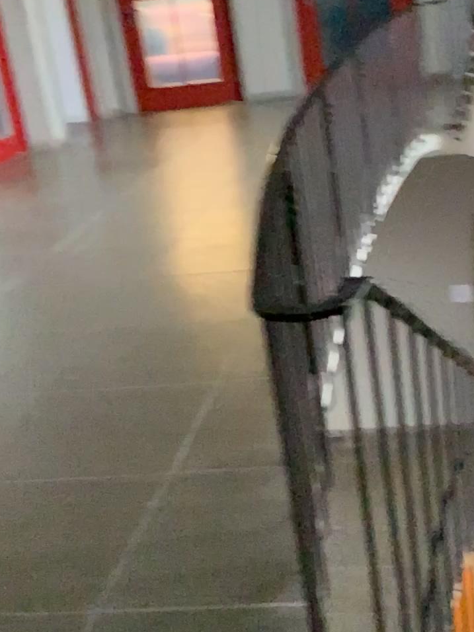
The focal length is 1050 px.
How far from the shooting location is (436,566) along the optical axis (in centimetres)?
261

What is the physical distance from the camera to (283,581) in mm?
2488

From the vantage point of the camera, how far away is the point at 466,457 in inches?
115

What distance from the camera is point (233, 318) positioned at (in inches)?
169

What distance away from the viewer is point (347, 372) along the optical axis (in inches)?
89.6

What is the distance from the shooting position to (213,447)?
3.20 m

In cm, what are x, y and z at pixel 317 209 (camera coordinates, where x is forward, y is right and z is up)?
(411, 32, 42)

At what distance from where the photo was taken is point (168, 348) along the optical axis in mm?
4075

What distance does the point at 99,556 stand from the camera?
2.73 m

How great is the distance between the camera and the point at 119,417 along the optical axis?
11.6 feet

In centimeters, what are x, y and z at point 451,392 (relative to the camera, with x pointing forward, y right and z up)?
(290, 60, -21)
